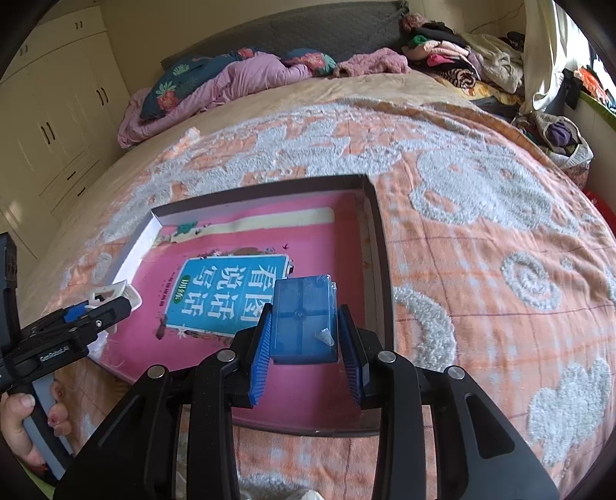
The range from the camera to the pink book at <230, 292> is 8 inches.
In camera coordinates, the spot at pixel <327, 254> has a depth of 8 inches.
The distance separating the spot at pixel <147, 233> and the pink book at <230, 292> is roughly 7 inches.
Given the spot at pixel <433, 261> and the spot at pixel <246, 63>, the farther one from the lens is the spot at pixel <246, 63>.
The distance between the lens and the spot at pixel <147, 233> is 11 inches.
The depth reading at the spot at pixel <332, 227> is 9 inches.
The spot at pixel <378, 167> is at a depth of 12 inches.
